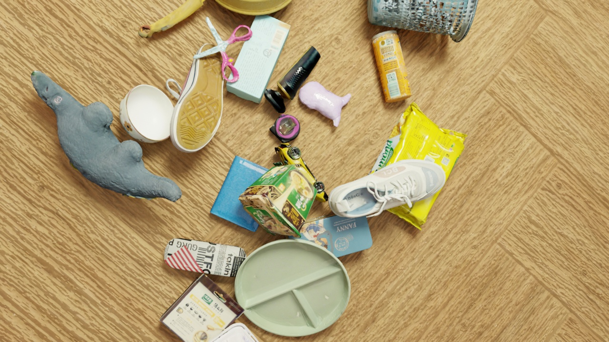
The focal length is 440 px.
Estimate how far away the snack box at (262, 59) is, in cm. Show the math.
Opposite edges: (273, 17), (240, 97)
Actual span across the view ≈ 18.1 cm
Span in the image = √((273 - 240)² + (97 - 17)²) = 87 px
Distance = focal length · actual span / span in the image = 440 · 18.1 / 87 = 91.5 cm
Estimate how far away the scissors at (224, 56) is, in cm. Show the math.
Opposite edges: (245, 25), (228, 82)
Actual span across the view ≈ 11.8 cm
Span in the image = √((245 - 228)² + (82 - 25)²) = 59 px
Distance = focal length · actual span / span in the image = 440 · 11.8 / 59 = 88.0 cm
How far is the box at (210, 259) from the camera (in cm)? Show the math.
Opposite edges: (164, 251), (242, 263)
Actual span across the view ≈ 15.7 cm
Span in the image = √((242 - 164)² + (263 - 251)²) = 79 px
Distance = focal length · actual span / span in the image = 440 · 15.7 / 79 = 87.4 cm
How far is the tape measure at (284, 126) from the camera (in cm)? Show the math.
Opposite edges: (296, 118), (277, 138)
Actual span across the view ≈ 5.8 cm
Span in the image = √((296 - 277)² + (138 - 118)²) = 28 px
Distance = focal length · actual span / span in the image = 440 · 5.8 / 28 = 91.1 cm
